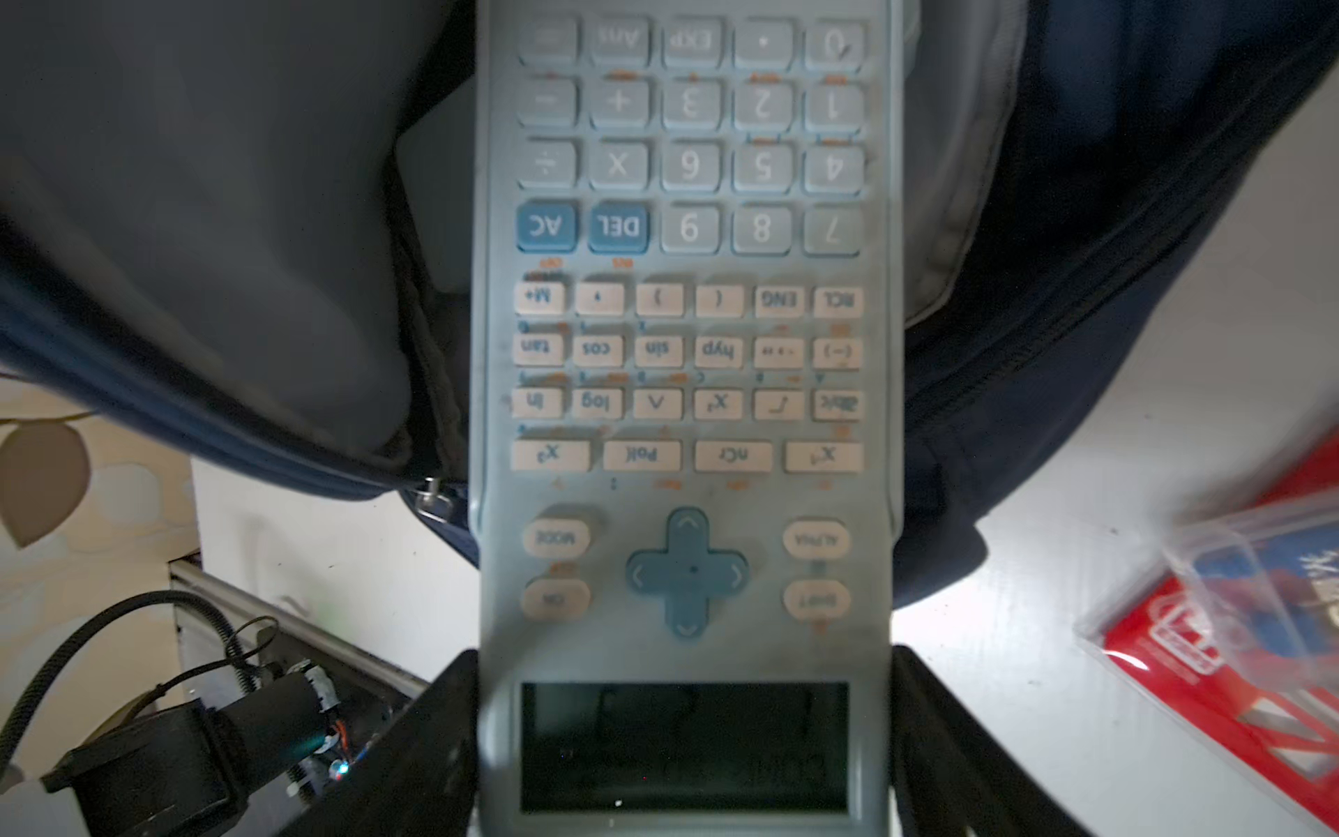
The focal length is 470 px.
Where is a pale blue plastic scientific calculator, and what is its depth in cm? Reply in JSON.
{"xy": [685, 326], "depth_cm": 8.4}
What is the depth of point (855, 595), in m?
0.08
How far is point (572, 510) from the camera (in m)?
0.08
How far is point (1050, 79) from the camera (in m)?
0.15
